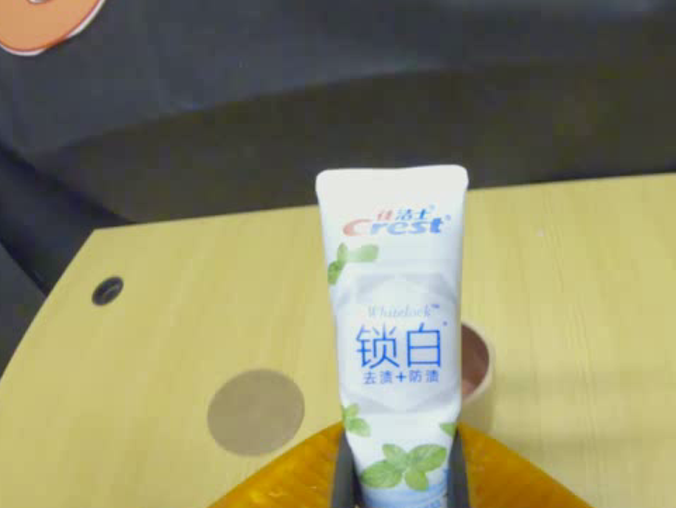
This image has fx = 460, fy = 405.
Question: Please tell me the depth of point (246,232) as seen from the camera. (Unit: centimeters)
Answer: 60.1 cm

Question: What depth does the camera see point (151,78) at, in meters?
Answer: 0.470 m

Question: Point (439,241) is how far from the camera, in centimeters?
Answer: 12.2 cm

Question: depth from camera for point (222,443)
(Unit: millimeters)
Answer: 361 mm

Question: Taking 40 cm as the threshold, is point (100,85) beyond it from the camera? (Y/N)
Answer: Y

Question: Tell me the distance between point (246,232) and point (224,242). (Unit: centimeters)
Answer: 3.4 cm

